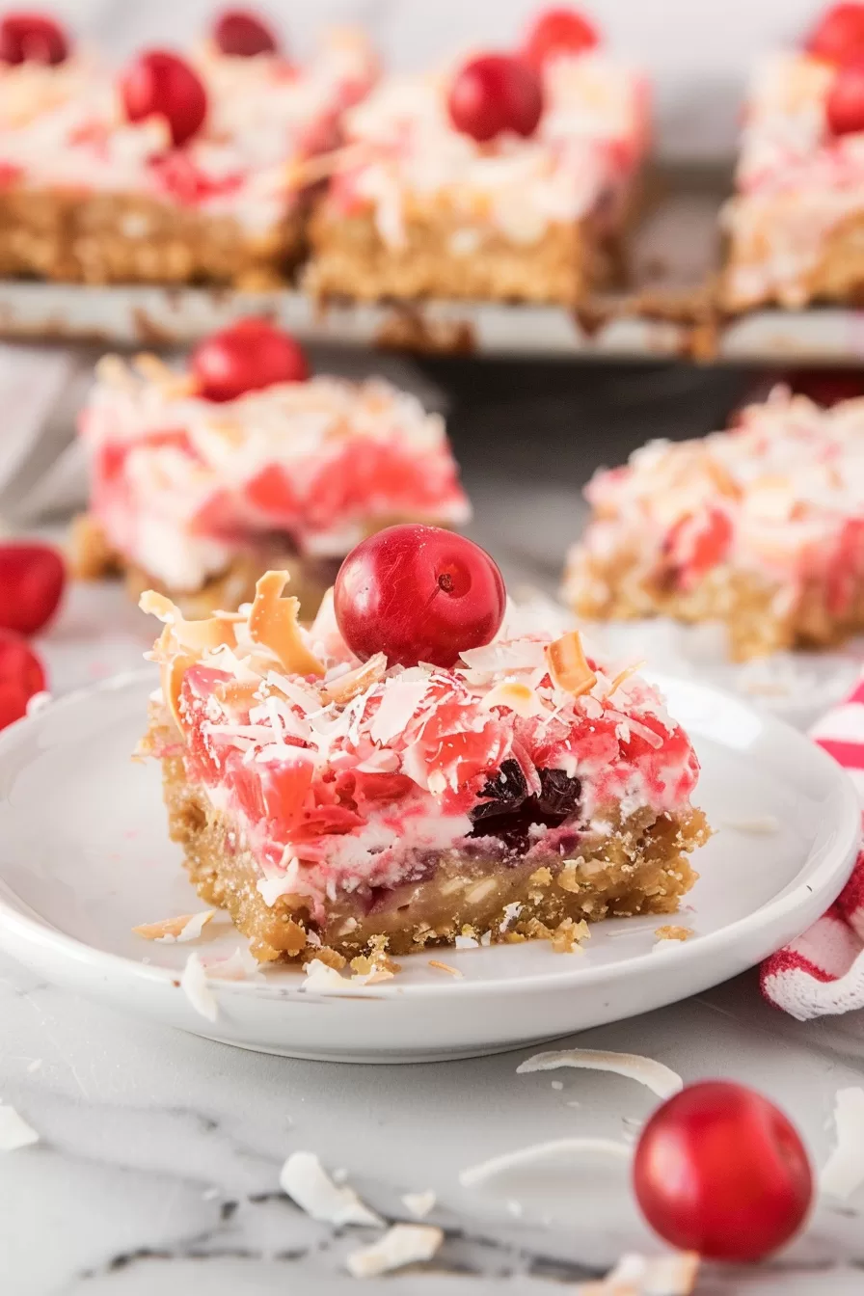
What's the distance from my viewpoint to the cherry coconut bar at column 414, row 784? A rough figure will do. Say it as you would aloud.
Thirty-four centimetres
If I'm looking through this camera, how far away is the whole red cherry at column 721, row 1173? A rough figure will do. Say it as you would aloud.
Twenty-nine centimetres
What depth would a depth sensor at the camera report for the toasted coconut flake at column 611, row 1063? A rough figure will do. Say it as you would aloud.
Thirty-four centimetres
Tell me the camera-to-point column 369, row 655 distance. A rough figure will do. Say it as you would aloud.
Thirty-five centimetres
